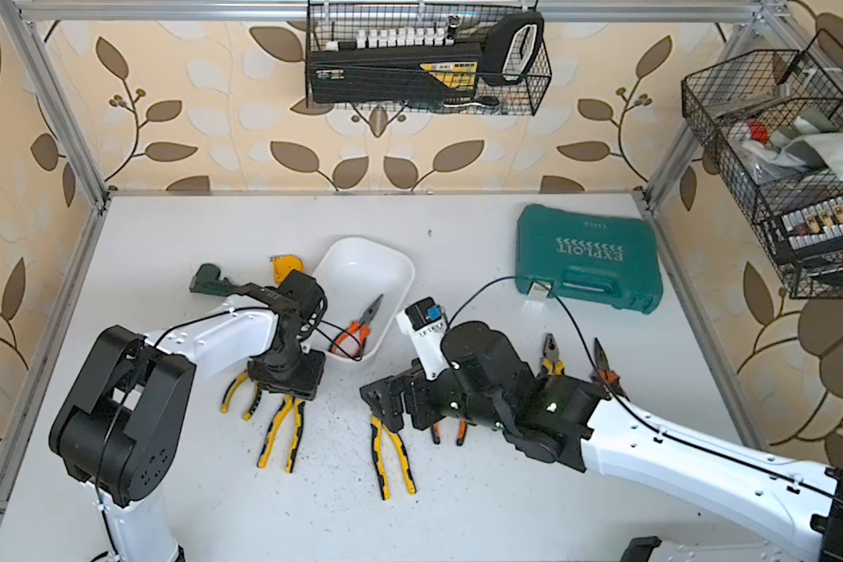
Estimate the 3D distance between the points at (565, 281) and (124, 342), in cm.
80.3
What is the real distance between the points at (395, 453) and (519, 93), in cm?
60.6
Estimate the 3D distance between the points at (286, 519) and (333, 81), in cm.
63.4
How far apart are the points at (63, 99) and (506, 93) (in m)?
0.793
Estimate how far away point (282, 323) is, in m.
0.699
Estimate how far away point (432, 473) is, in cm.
86.9
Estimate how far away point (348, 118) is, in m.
1.124
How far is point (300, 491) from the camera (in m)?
0.855
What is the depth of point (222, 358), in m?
0.590
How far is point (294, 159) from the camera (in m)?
1.200
